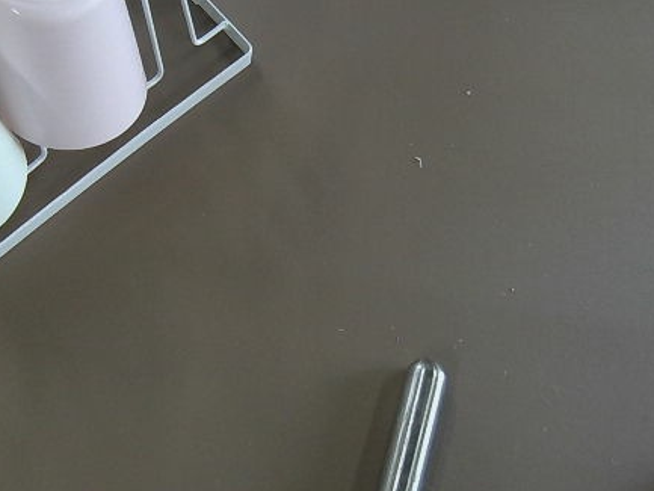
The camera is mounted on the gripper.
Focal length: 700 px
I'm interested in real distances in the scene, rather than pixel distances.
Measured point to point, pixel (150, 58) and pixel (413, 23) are 181 mm apart.
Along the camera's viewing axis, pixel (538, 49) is 501 mm out.
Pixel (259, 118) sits 453 mm from the camera.
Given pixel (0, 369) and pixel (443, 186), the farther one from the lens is pixel (443, 186).
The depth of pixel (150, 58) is 448 mm.
